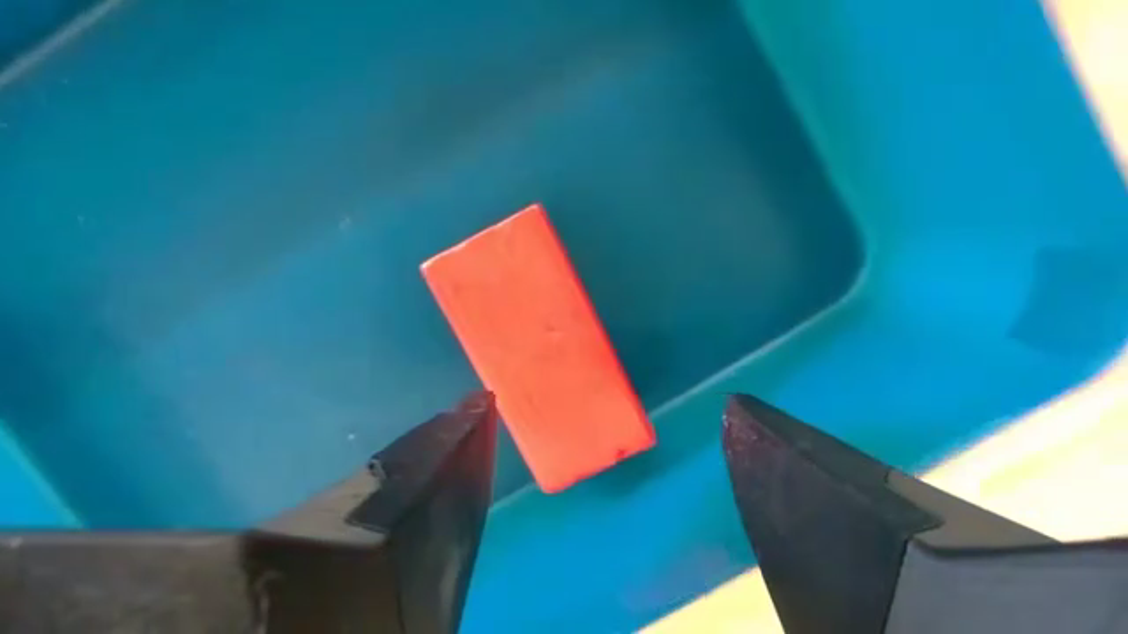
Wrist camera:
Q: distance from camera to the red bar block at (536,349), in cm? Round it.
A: It's 13 cm away.
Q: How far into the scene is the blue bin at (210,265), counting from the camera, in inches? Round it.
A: Its depth is about 6 in.
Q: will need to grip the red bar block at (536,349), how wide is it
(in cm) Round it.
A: About 3 cm.
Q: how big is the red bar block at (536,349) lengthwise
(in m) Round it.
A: Approximately 0.06 m.
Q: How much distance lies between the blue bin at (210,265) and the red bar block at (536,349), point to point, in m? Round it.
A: It comes to 0.10 m.
